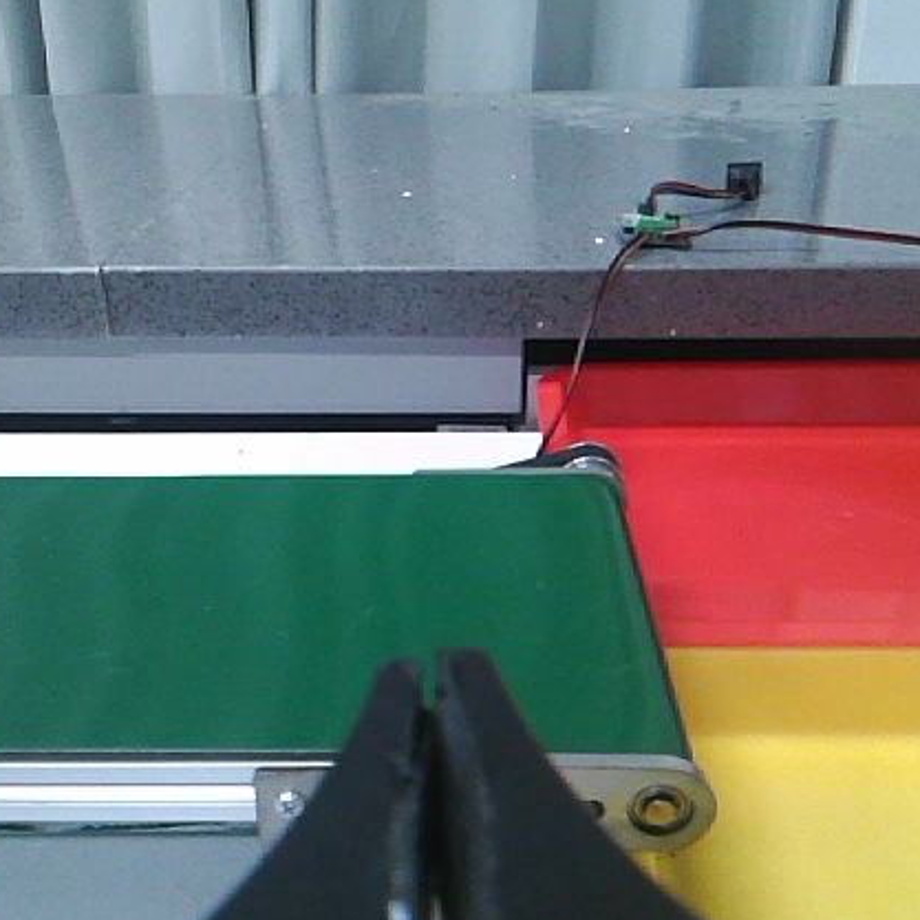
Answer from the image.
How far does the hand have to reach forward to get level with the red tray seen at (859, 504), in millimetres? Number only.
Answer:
376
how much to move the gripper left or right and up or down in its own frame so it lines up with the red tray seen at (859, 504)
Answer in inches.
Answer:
7.9 right, 5.4 down
